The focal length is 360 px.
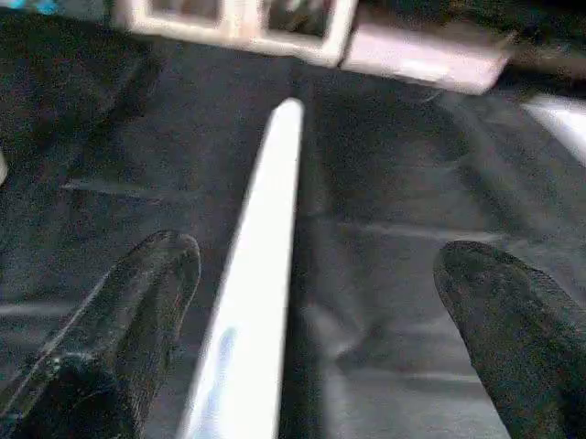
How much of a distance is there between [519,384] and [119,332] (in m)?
0.074

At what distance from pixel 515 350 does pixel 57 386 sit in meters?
0.079

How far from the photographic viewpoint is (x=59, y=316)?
0.624 ft

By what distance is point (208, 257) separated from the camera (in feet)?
0.753

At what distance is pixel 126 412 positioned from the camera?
0.061m

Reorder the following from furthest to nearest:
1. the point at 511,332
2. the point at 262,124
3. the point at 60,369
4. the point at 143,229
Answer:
the point at 262,124
the point at 143,229
the point at 511,332
the point at 60,369

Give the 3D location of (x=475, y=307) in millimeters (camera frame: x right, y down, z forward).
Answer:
(41, 20, 83)

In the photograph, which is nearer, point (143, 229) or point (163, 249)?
point (163, 249)

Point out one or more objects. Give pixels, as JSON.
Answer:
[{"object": "loose leg", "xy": [260, 273]}]

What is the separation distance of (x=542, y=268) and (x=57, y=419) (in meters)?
0.308

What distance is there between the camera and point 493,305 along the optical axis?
0.254ft

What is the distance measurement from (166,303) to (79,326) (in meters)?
0.021

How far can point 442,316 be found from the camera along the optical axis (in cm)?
22.7

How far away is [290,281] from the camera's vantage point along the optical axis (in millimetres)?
227

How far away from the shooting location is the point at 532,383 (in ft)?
0.221

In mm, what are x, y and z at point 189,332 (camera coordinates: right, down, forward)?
(-54, 59, 194)

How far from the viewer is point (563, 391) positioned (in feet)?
0.200

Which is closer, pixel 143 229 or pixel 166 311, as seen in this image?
pixel 166 311
